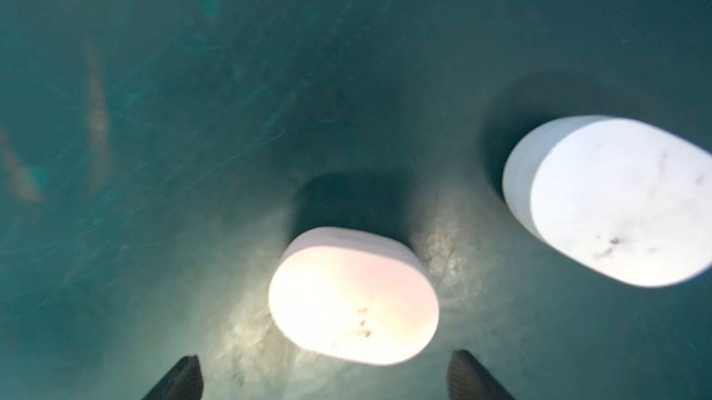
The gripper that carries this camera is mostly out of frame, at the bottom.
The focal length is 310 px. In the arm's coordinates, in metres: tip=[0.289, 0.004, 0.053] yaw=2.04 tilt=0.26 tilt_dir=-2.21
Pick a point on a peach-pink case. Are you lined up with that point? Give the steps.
Peach-pink case: pixel (352, 294)
Going straight down, the gripper lands at: (316, 331)
Offset right in the picture: about 0.013 m
Offset up in the picture: about 0.014 m
Picture right, in the arm's axes = (cos(yaw), sin(yaw)) = (cos(2.04), sin(2.04)) = (-0.452, 0.892)
Picture up, in the arm's axes = (-sin(yaw), cos(yaw)) = (-0.892, -0.452)
Move = offset right * picture right + offset up * picture up = 0.013 * (-0.452, 0.892) + 0.014 * (-0.892, -0.452) = (-0.018, 0.005) m
Target = tip + move = (0.289, 0.004) + (-0.018, 0.005) = (0.271, 0.009) m
Distance to move = sqrt((-0.018)^2 + 0.005^2) = 0.019 m
Lined up (within 0.02 m)? 0.019 < 0.02, so yes
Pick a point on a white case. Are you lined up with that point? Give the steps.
White case: pixel (623, 199)
Going straight down, the gripper lands at: (316, 331)
Offset right in the picture: about 0.090 m
Offset up in the picture: about 0.046 m
Picture right, in the arm's axes = (cos(yaw), sin(yaw)) = (cos(2.04), sin(2.04)) = (-0.452, 0.892)
Picture up, in the arm's axes = (-sin(yaw), cos(yaw)) = (-0.892, -0.452)
Move = offset right * picture right + offset up * picture up = 0.090 * (-0.452, 0.892) + 0.046 * (-0.892, -0.452) = (-0.082, 0.059) m
Target = tip + move = (0.289, 0.004) + (-0.082, 0.059) = (0.207, 0.063) m
Distance to move = sqrt((-0.082)^2 + 0.059^2) = 0.101 m
Lined up (within 0.02 m)? 0.101 >= 0.02, so no
